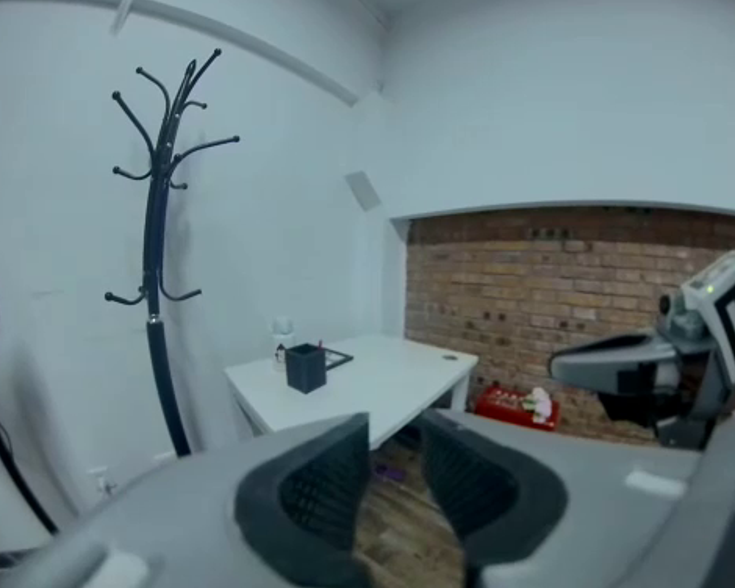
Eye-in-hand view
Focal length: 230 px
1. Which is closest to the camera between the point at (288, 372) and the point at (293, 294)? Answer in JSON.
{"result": "point at (288, 372)"}
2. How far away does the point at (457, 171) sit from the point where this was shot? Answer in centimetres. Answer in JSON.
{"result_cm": 95.5}
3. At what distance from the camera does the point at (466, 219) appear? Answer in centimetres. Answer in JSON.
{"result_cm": 110.1}
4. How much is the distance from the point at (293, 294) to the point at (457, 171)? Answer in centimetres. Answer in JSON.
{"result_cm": 93.0}
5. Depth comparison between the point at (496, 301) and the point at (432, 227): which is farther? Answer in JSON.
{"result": "point at (432, 227)"}
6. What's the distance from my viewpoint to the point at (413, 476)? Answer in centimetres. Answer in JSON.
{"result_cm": 106.6}
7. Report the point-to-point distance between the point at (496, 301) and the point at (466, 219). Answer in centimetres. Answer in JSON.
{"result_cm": 43.3}
